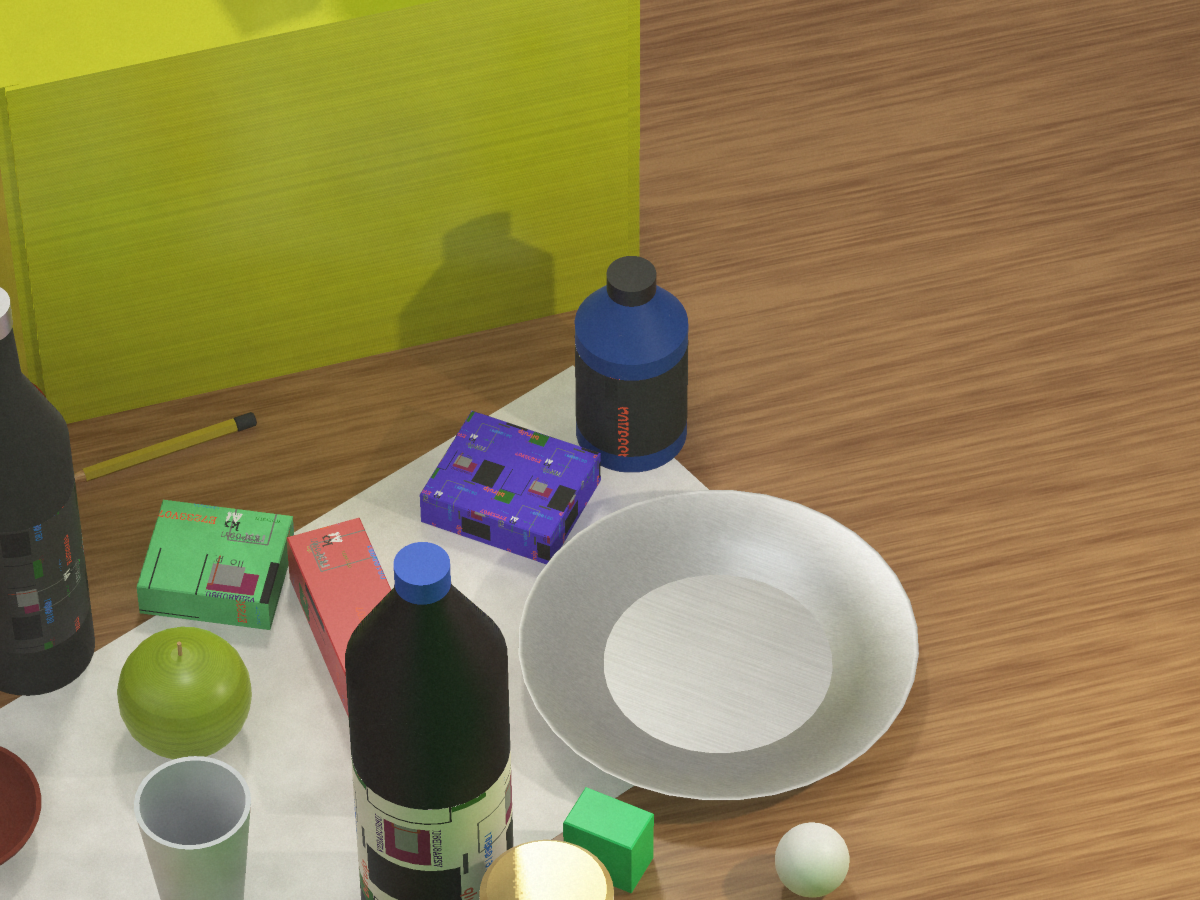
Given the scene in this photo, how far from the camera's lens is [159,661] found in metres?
2.901

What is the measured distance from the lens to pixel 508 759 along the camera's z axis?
2.746 m

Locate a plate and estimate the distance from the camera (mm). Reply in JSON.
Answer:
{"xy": [718, 645], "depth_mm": 2993}

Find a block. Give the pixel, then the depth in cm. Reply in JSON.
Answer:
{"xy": [612, 835], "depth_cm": 285.1}

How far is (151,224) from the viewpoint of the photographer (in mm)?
3012

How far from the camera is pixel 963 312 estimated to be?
317.8cm

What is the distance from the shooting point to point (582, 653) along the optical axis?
298.4 cm

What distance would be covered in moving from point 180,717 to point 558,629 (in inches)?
9.54

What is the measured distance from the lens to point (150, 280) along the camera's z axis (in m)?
3.048

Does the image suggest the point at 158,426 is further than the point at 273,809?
Yes

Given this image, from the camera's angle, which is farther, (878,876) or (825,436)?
(825,436)

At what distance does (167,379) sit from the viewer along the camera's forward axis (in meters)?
3.117

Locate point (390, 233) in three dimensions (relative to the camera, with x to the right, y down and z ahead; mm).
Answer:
(-129, -133, 3080)

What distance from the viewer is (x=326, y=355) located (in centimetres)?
314.4

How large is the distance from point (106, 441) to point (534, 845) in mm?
493

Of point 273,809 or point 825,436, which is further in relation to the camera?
point 825,436

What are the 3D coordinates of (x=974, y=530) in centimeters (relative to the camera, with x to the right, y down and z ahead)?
(22.9, 4.9, 305.8)

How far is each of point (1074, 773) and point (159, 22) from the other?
695 mm

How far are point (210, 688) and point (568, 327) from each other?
406 millimetres
